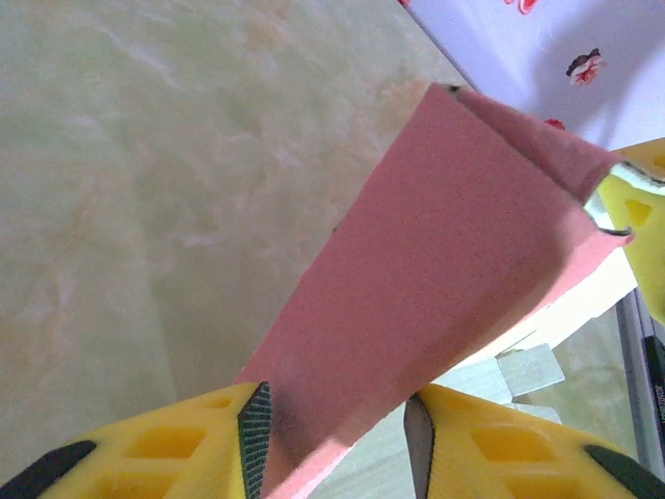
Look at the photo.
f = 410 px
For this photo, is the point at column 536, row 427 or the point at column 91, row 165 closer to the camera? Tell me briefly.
The point at column 536, row 427, it seems.
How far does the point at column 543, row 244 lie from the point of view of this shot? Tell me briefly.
Roughly 0.056 m.
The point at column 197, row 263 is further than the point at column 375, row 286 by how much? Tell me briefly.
Around 0.084 m, I think.
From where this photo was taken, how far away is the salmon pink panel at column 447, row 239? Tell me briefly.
Around 0.067 m.
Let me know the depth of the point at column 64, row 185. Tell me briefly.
0.145 m.
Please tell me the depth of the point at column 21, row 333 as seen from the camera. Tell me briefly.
It's about 0.118 m away.
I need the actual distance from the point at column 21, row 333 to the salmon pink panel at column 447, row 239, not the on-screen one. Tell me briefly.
Best guess: 0.123 m.
